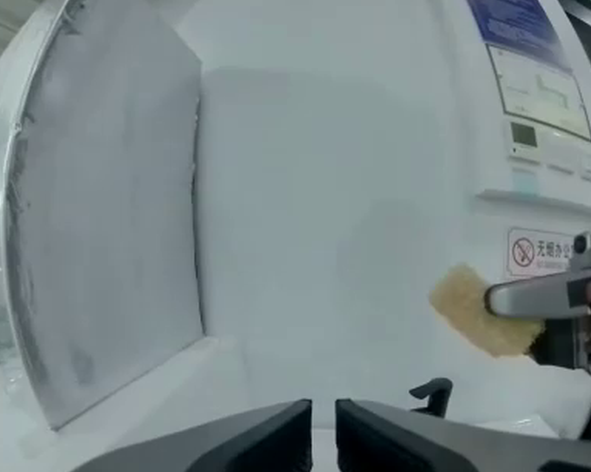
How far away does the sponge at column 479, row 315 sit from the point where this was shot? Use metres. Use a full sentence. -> The distance between the lens and the sponge at column 479, row 315 is 0.146 m.
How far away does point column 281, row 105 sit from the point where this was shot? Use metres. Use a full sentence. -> The distance between the lens and point column 281, row 105 is 0.499 m.
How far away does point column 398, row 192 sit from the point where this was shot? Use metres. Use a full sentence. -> The distance between the lens and point column 398, row 192 is 0.439 m.
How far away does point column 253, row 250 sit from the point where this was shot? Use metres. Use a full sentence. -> The distance between the lens and point column 253, row 250 is 0.480 m.
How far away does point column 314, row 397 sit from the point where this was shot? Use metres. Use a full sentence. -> The distance between the lens and point column 314, row 397 is 0.429 m.
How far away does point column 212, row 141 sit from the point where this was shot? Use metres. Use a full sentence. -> The distance between the lens and point column 212, row 141 is 0.520 m.
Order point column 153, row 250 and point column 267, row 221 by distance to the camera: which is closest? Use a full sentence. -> In this photo, of point column 153, row 250 and point column 267, row 221, the one closer to the camera is point column 153, row 250.
